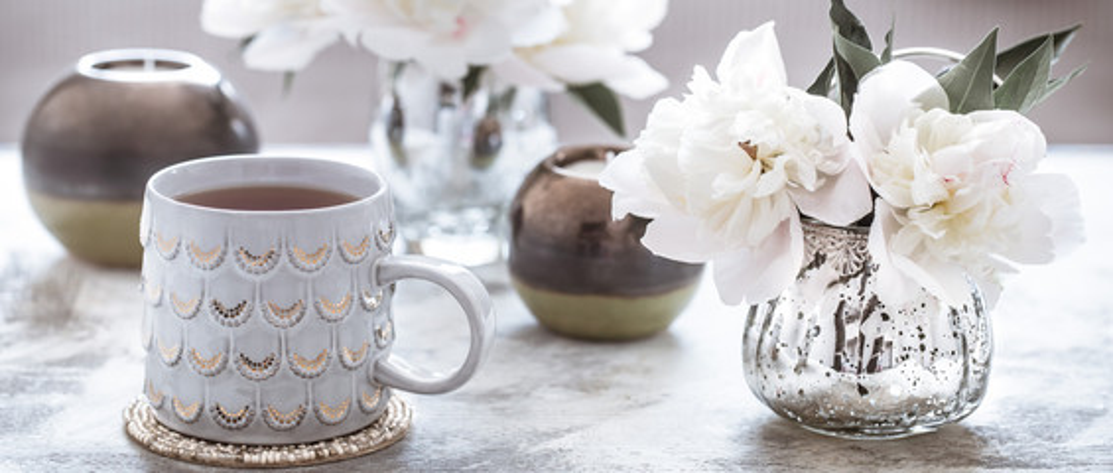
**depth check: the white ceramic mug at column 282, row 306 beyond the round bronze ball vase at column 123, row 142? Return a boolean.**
false

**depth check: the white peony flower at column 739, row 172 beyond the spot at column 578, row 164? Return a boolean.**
false

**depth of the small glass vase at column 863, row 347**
0.852 metres

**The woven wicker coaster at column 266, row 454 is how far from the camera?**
0.835 metres

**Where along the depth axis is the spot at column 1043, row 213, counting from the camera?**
0.808 metres

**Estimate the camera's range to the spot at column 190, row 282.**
0.830 metres

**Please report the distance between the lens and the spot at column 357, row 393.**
0.852 metres

